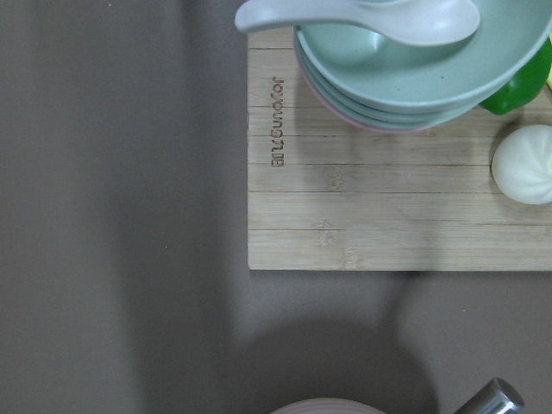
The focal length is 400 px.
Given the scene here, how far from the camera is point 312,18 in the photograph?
0.217 m

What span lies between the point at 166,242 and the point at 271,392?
0.519ft

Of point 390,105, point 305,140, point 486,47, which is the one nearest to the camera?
point 390,105

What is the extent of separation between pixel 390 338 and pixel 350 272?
0.066 meters

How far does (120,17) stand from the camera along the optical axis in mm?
329

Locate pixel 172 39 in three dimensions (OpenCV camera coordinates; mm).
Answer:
(-87, -137, 329)

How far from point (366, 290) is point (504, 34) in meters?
0.210

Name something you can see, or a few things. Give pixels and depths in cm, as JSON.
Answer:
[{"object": "wooden board", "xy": [362, 208], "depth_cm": 32.7}]

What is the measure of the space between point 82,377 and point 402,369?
27.8 cm

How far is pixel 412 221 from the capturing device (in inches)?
12.90

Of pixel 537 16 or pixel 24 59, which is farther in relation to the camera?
pixel 24 59

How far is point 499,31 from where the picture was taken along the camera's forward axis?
23.5 centimetres

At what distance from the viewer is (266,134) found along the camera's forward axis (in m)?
0.323

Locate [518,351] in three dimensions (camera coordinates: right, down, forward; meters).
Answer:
(0.207, 0.125, 0.340)

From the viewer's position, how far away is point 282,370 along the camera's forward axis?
13.57 inches

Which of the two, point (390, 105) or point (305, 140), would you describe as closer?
point (390, 105)

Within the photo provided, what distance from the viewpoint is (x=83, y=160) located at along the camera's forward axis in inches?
13.26

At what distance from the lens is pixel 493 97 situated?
282 millimetres
